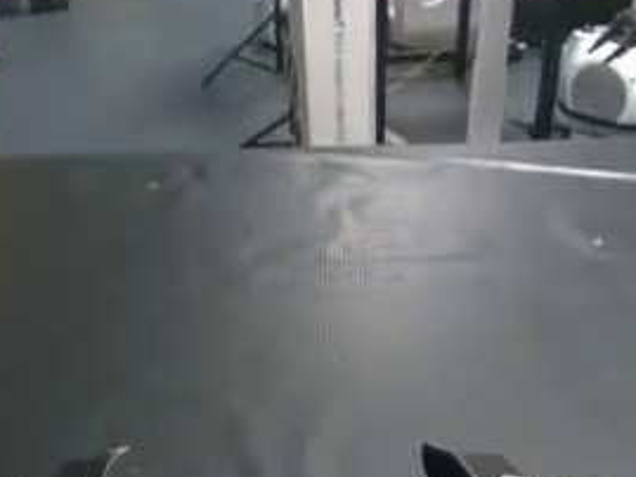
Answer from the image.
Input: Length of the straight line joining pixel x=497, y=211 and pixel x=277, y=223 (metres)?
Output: 0.13 m
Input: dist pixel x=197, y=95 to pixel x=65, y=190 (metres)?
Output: 2.74 m
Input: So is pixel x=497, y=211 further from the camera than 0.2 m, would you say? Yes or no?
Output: Yes
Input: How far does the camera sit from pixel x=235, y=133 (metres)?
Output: 2.81 m
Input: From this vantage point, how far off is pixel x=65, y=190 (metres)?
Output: 0.53 m
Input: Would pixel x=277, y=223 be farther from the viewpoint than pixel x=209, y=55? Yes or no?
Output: No
